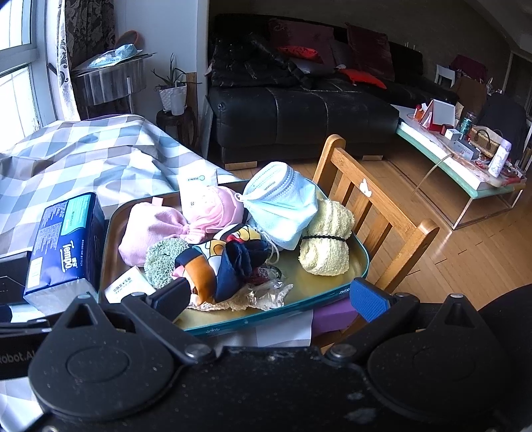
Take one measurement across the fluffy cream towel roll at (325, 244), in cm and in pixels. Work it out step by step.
Real span ≈ 8.2 cm
Endpoints: (322, 275), (331, 201)
Span in pixels = √((331 - 322)² + (275 - 201)²) = 75 px
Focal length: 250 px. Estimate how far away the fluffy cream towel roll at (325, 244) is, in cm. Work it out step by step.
Distance = focal length · real span / span in pixels = 250 · 8.2 / 75 = 27.3 cm
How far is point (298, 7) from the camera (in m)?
1.79
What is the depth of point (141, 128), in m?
0.60
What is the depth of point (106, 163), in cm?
44.0
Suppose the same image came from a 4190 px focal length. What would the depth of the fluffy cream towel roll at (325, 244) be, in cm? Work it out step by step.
Distance = focal length · real span / span in pixels = 4190 · 8.2 / 75 = 458.1 cm
